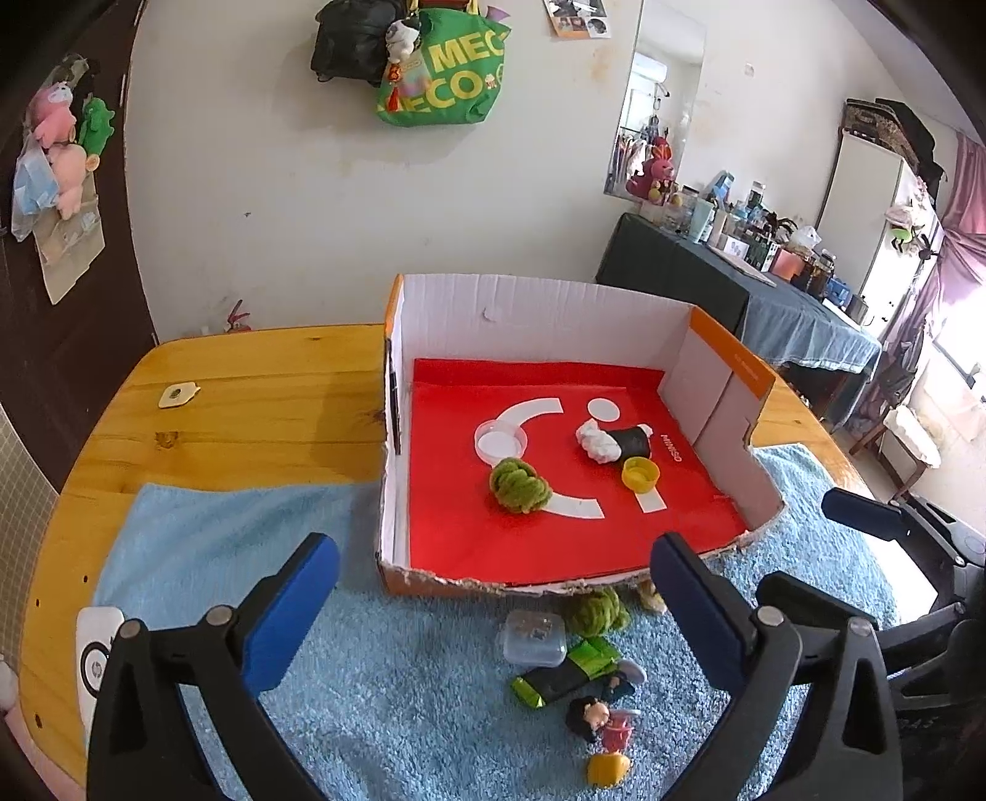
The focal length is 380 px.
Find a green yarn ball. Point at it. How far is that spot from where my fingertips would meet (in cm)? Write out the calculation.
Where the fingertips would meet: pixel (493, 526), depth: about 13.1 cm
Green yarn ball: pixel (518, 488), depth: about 24.4 cm
Ahead = object depth - fingertip depth = 24.4 - 13.1 = 11.3 cm
Right of the fingertips: about 1.6 cm
Down from the fingertips: about 0.5 cm
Distance = sqrt(ahead^2 + right^2 + down^2) = sqrt(11.3^2 + 1.6^2 + 0.5^2) = 11.4 cm
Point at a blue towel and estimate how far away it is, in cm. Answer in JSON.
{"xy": [395, 702], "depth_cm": 15.9}
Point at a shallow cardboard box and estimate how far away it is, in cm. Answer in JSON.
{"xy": [498, 318], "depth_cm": 31.9}
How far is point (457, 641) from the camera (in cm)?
19.0
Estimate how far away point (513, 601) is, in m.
0.212
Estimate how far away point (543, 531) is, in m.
0.246
